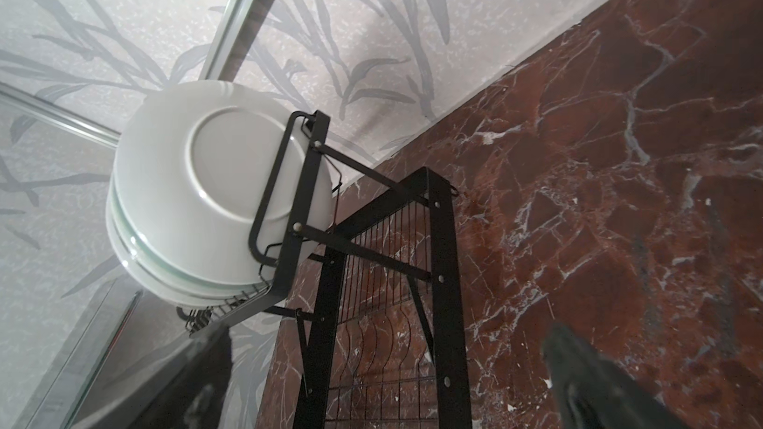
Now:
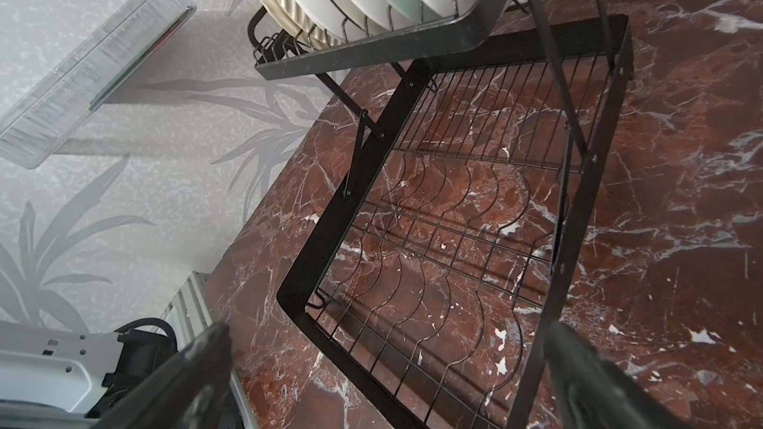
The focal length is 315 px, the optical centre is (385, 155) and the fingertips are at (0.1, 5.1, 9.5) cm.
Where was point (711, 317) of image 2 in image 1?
[549, 361]
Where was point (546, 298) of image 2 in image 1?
[440, 416]
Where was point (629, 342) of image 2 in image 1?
[521, 414]
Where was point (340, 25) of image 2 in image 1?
[225, 303]
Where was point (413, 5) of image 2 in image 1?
[250, 285]
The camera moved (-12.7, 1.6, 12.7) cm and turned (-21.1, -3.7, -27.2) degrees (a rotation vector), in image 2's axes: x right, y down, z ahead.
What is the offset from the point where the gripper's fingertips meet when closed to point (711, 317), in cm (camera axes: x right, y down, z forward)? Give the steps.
Same point in image 1: (549, 361)
Lens distortion: small
With the camera's turn undone = (549, 361) rotated by (21.1, 3.7, 27.2) degrees = (471, 274)
Disparity in x = 471 − 711 = -240 px
Pixels from centre = 471 − 385 = 86 px
Depth = (focal length × move right − pixels from centre × move ahead) ÷ disparity = (315 × (-12.7) − 86 × 12.7) ÷ (-240) = (-4000.5 − 1092.2) ÷ (-240) = -5092.7 ÷ (-240) = 21.2 cm
Right of the camera ≈ 22.0 cm
Down from the camera ≈ 10.1 cm
Offset = (right, down, depth) − fingertips = (22.0, 10.1, 21.2) − (0.1, 5.1, 9.5) = (21.9, 5.0, 11.7) cm
Between the fingers? no
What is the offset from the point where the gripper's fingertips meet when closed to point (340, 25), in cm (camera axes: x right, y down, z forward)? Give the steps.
Same point in image 1: (225, 303)
Lens distortion: small
With the camera's turn undone = (225, 303) rotated by (21.1, 3.7, 27.2) degrees = (238, 104)
Disparity in x = 238 − 340 = -102 px
Pixels from centre = 238 − 385 = -147 px
Depth = (focal length × move right − pixels from centre × move ahead) ÷ disparity = (315 × (-12.7) − (-147) × 12.7) ÷ (-102) = (-4000.5 − (-1866.9)) ÷ (-102) = -2133.6 ÷ (-102) = 20.9 cm
Right of the camera ≈ -3.0 cm
Down from the camera ≈ -8.1 cm
Offset = (right, down, depth) − fingertips = (-3.0, -8.1, 20.9) − (0.1, 5.1, 9.5) = (-3.1, -13.2, 11.4) cm
Between the fingers? no
